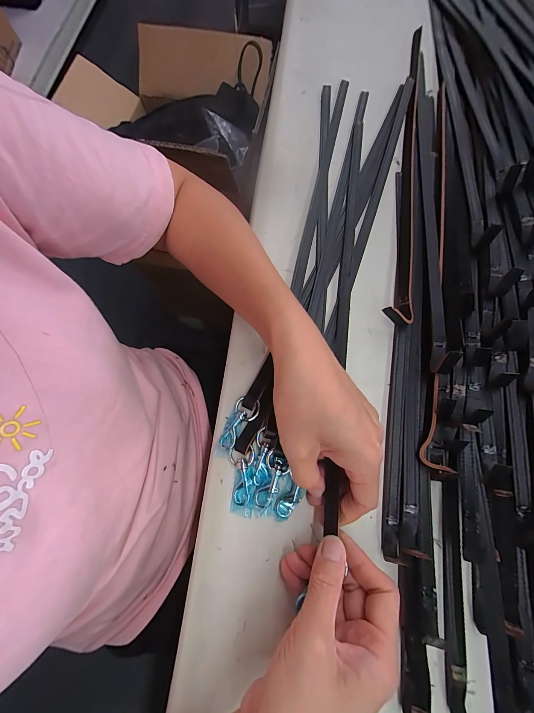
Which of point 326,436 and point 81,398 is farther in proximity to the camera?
point 81,398

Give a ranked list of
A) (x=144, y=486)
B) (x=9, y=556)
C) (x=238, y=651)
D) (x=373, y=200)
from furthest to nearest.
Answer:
(x=373, y=200) > (x=144, y=486) > (x=238, y=651) > (x=9, y=556)

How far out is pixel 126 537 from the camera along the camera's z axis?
264 millimetres

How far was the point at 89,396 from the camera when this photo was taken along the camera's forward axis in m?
0.217

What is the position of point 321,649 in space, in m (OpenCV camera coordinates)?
(0.030, 0.162, 0.162)

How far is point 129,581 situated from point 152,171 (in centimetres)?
38.9

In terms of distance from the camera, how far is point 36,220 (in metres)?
0.196

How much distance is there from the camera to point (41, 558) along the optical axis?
18.7 centimetres

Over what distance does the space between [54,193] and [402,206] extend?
0.342 metres

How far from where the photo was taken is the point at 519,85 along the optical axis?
0.361m

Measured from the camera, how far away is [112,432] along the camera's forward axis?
23.9 cm

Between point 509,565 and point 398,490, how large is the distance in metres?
0.095

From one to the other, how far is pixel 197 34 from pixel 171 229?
0.527 metres

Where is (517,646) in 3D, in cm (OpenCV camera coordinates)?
(18.1, 20.9, 21.2)

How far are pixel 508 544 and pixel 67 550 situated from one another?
0.329m

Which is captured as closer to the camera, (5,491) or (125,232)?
(5,491)

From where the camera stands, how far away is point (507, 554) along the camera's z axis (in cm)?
22.9

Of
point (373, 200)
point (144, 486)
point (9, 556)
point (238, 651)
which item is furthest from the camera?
point (373, 200)

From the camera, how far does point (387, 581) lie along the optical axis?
20.1 centimetres

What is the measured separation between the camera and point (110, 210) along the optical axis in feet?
0.732

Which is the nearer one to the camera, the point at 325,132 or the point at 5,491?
the point at 5,491

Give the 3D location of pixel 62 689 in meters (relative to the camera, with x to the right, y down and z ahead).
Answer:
(-0.210, 0.341, 0.301)

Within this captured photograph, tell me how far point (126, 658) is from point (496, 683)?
14.99 inches
